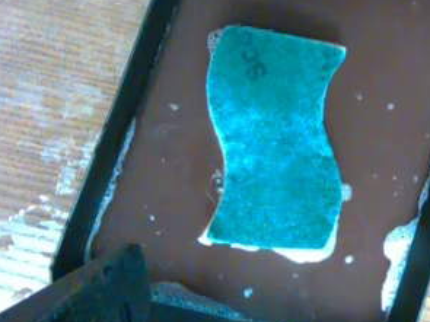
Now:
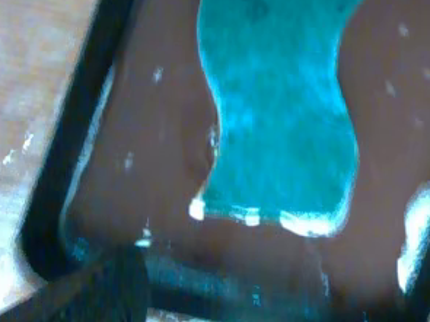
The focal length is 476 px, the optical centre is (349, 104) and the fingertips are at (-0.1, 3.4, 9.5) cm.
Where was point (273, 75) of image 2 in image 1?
[269, 124]
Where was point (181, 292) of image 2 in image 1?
[188, 313]
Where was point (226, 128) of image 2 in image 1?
[230, 170]
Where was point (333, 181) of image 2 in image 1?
[321, 214]
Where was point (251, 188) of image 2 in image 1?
[251, 220]
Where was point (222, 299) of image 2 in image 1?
out of view
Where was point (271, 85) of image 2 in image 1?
[268, 133]
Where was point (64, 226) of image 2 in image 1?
[89, 255]
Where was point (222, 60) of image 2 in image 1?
[227, 112]
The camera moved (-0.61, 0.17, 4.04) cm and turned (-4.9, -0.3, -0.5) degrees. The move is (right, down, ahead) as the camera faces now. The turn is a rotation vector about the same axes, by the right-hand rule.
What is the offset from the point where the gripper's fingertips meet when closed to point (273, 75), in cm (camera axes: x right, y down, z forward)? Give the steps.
In image 1: (269, 124)
Lens distortion: small
Corrected for the turn = (269, 124) rotated by (4.9, 0.3, 0.5) degrees = (272, 83)
Parallax in y = 83 − 75 = 8 px, too small to triangulate
Estimated depth ≈ 21.6 cm
Right of the camera = (x − centre x) × depth ÷ focal length = (273 − 349) × 21.6 ÷ 476 = -3.4 cm
Down from the camera = (y − centre y) × depth ÷ focal length = (75 − 104) × 21.6 ÷ 476 = -1.3 cm
Offset = (right, down, depth) − fingertips = (-3.4, -1.3, 21.6) − (-0.1, 3.4, 9.5) = (-3.3, -4.7, 12.1) cm
If I closed now, would that point be between the fingertips? no
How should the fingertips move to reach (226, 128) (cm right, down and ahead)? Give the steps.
In image 1: (230, 170)
Lens distortion: small
Corrected for the turn = (230, 170) rotated by (4.9, 0.3, 0.5) degrees = (233, 128)
Parallax in x = 233 − 226 = 7 px, too small to triangulate
Estimated depth ≈ 21.5 cm
Right of the camera = (x − centre x) × depth ÷ focal length = (226 − 349) × 21.5 ÷ 476 = -5.6 cm
Down from the camera = (y − centre y) × depth ÷ focal length = (128 − 104) × 21.5 ÷ 476 = 1.1 cm
Offset = (right, down, depth) − fingertips = (-5.6, 1.1, 21.5) − (-0.1, 3.4, 9.5) = (-5.5, -2.3, 12.0) cm
If I closed now, would that point be between the fingertips? no
